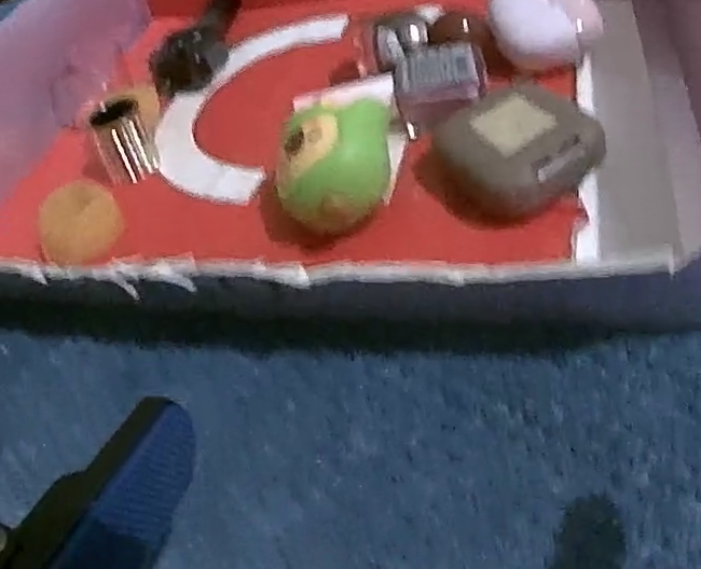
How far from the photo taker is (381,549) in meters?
0.15

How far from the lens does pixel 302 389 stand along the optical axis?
189 mm

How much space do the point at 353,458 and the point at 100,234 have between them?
0.13 m

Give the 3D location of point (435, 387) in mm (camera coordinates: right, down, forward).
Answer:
(23, 28, 179)

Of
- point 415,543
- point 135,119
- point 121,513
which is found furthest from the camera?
point 135,119

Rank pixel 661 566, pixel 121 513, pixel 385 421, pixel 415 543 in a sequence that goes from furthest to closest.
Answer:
pixel 385 421, pixel 415 543, pixel 661 566, pixel 121 513

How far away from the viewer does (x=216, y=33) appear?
0.32 meters

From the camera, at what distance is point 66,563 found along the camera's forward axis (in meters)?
0.07

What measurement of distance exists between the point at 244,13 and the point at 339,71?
0.10m

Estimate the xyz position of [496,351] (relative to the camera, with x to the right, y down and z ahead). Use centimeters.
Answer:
(4.0, 1.9, 18.1)

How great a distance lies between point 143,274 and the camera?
0.580 ft

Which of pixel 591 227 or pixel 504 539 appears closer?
pixel 504 539

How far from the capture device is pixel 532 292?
0.515ft

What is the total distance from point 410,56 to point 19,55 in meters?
0.20

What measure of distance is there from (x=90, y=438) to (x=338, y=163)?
0.12m

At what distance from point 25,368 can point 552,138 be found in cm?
20.2

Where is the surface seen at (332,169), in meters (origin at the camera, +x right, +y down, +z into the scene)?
(-0.006, -0.035, 0.202)

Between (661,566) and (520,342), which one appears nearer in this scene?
(661,566)

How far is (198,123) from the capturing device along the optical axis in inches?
11.65

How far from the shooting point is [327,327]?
7.90 inches

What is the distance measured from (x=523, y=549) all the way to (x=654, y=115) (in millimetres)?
170

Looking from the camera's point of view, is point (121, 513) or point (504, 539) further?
point (504, 539)

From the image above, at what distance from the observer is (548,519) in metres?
0.15
